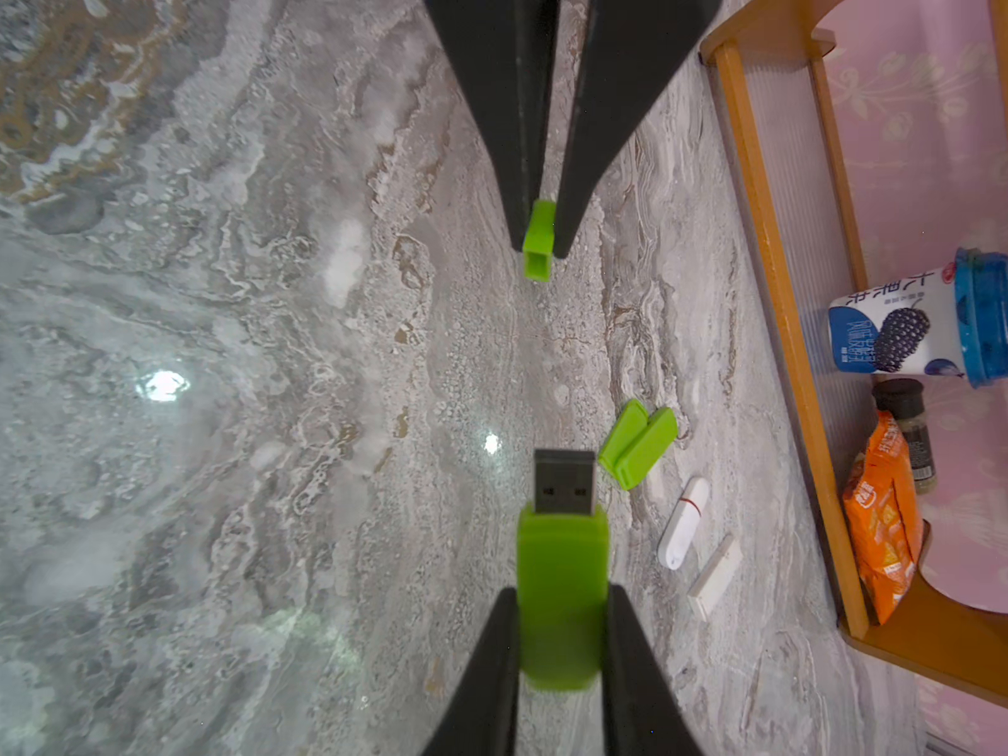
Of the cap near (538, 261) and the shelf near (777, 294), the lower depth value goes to the cap.
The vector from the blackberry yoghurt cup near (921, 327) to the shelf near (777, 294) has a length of 11.2 cm.
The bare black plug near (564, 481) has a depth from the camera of 8.6 cm.
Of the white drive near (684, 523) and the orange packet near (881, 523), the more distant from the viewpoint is the orange packet.
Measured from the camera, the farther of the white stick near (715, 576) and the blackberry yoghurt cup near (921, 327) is the blackberry yoghurt cup.
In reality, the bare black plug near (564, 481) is 1.2 cm wide.
